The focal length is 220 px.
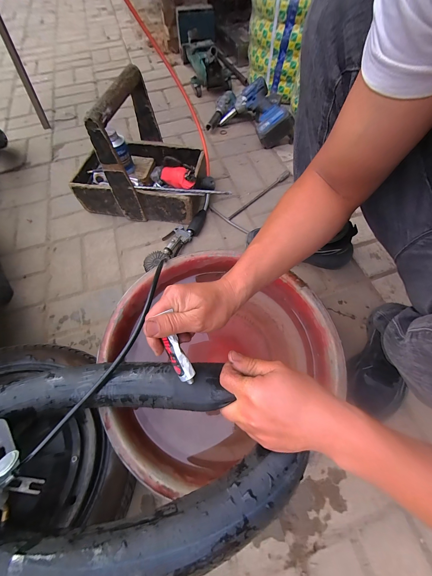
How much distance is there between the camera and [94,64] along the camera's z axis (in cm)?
113.4

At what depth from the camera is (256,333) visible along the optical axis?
19.37 inches

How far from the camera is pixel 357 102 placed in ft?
0.726

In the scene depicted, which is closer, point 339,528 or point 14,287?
point 339,528

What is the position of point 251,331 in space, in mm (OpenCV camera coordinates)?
(79, 97, 495)

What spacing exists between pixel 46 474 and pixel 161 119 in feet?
3.705

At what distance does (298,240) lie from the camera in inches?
11.64

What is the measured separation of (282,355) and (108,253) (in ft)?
1.748

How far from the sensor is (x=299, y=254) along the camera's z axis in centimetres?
30.2

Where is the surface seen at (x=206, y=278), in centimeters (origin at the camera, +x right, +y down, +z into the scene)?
(-2.1, -2.1, 50.4)

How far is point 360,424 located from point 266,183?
71.9 centimetres

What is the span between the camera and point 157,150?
2.298 ft

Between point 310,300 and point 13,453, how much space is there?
45.8 cm

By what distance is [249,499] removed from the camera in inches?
8.70

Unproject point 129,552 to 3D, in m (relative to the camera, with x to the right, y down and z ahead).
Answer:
(-0.080, 0.244, 0.206)

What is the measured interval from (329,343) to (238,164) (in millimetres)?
676

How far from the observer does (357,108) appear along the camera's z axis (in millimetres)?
222

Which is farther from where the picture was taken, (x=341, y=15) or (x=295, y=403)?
(x=341, y=15)

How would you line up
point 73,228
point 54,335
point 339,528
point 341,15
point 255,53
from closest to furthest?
1. point 341,15
2. point 339,528
3. point 54,335
4. point 73,228
5. point 255,53

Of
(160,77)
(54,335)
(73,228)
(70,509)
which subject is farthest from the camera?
(160,77)

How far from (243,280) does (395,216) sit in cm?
27.4

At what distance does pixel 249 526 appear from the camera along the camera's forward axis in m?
0.215

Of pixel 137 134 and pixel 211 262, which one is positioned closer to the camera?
pixel 211 262
